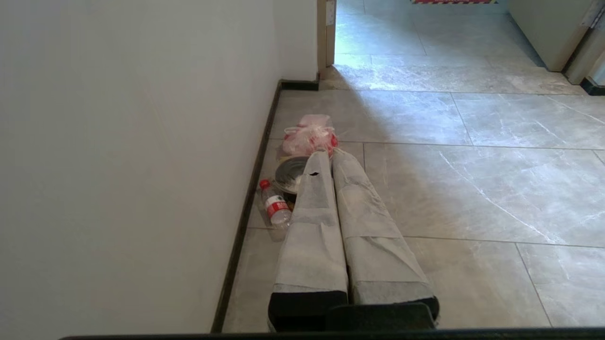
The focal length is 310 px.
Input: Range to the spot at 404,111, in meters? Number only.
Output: 1.324
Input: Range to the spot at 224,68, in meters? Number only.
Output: 0.725
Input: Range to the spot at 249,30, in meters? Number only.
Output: 0.922
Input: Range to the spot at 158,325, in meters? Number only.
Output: 0.478
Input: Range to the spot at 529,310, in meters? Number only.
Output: 0.737
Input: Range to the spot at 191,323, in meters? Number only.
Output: 0.595
